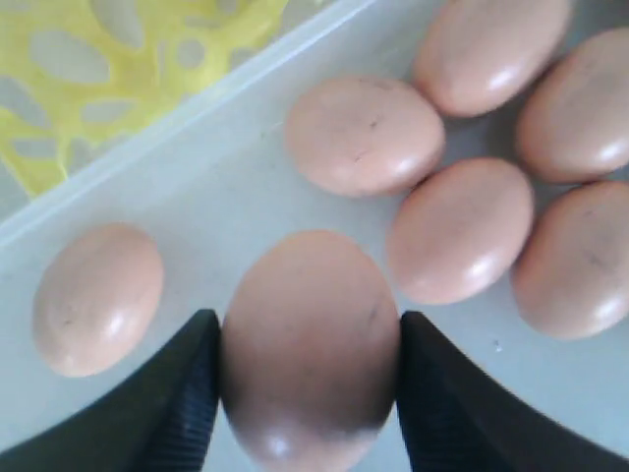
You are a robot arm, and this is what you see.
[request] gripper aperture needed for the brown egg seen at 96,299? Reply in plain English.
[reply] To grasp the brown egg seen at 96,299, the gripper must open about 4.2 centimetres.
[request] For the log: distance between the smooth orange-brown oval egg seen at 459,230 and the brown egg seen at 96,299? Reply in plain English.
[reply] A straight line from the smooth orange-brown oval egg seen at 459,230 to the brown egg seen at 96,299 would be 12.6 centimetres long.
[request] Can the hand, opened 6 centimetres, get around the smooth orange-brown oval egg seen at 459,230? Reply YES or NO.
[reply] YES
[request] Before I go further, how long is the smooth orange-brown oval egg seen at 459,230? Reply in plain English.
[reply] Along its longest axis, the smooth orange-brown oval egg seen at 459,230 measures 5.8 centimetres.
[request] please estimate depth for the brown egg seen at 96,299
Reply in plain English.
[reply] Seen from the camera, the brown egg seen at 96,299 lies at a depth of 16.9 centimetres.
